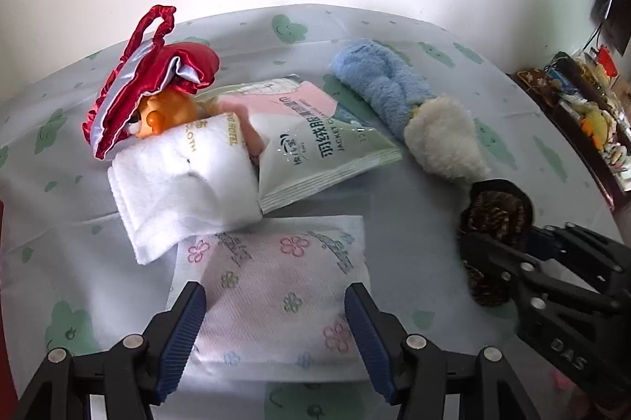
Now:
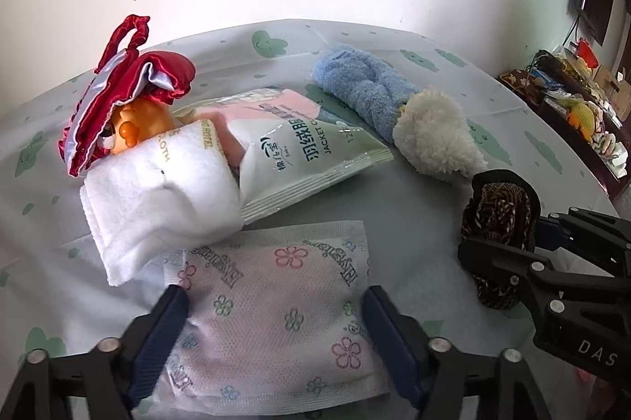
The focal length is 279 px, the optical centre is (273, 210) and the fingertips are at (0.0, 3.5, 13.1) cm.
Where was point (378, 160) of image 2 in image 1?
[386, 160]
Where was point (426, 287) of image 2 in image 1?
[420, 279]
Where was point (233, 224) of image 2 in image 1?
[252, 217]
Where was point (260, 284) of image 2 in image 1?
[265, 267]
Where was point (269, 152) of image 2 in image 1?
[288, 148]
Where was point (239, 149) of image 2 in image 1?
[259, 142]
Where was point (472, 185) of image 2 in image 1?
[470, 192]
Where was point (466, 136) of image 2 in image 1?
[472, 145]
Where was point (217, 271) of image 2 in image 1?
[228, 250]
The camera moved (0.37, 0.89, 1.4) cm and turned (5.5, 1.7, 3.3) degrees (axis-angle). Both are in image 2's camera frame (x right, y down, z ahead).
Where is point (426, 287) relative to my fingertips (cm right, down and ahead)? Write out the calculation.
Same point in image 1: (420, 279)
Lens distortion: too large to triangulate
Depth: about 12.0 cm
Right of the camera: about 7.6 cm
Down from the camera: about 3.8 cm
From the fingertips = (right, down, depth) - fingertips = (7.6, 3.8, 12.0) - (0.0, 3.5, 13.1) = (7.6, 0.3, -1.1) cm
If I closed now, would that point be between the fingertips? no
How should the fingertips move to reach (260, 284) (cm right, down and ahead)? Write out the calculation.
Same point in image 1: (265, 267)
Lens distortion: too large to triangulate
Depth: about 11.0 cm
Right of the camera = (x - centre x) * depth / focal length = (260 - 273) * 11.0 / 279 = -0.5 cm
Down from the camera = (y - centre y) * depth / focal length = (284 - 210) * 11.0 / 279 = 2.9 cm
From the fingertips = (right, down, depth) - fingertips = (-0.5, 2.9, 11.0) - (0.0, 3.5, 13.1) = (-0.5, -0.6, -2.1) cm
If I closed now, would that point be between the fingertips? maybe
